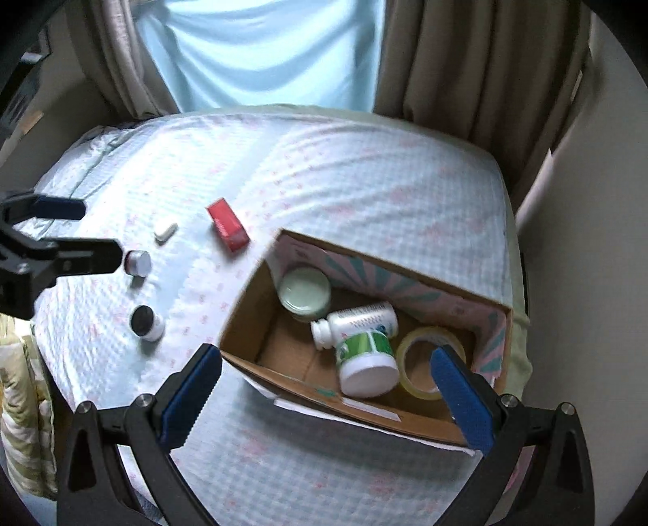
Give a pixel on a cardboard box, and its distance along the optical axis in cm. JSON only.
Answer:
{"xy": [259, 320], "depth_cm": 31.2}

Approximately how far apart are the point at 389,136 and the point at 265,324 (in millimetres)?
527

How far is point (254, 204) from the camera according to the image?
46.0 cm

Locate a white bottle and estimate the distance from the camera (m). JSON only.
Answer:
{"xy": [357, 322], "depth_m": 0.301}

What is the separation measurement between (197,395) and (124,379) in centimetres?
40.1

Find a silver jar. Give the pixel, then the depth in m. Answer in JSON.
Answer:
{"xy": [138, 261], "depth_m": 0.377}

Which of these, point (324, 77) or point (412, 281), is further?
point (324, 77)

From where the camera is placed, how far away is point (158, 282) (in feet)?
1.299

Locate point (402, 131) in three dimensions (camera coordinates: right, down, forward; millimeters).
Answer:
(206, -369, 546)

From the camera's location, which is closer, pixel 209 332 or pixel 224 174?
pixel 209 332

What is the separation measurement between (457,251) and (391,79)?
0.535m

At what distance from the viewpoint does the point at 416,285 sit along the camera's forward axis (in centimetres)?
28.1

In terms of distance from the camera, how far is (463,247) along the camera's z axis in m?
0.388

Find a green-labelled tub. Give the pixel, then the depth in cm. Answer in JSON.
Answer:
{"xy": [367, 360], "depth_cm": 25.0}

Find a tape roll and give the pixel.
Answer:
(425,364)

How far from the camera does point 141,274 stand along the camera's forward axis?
390 millimetres

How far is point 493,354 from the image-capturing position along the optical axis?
9.46 inches

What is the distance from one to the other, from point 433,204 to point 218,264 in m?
0.414

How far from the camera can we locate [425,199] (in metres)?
0.441

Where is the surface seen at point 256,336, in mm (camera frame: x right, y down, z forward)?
(-87, 82, 311)

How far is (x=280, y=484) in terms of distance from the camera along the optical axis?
0.771 feet

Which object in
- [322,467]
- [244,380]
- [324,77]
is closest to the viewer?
[322,467]

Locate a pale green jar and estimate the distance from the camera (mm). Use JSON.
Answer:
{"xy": [305, 289], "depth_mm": 326}
